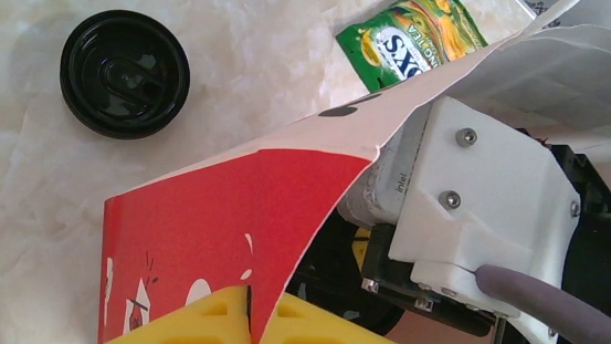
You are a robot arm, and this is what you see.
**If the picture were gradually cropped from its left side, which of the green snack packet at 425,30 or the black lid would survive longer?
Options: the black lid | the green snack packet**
the green snack packet

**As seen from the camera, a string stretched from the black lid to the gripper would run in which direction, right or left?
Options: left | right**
right

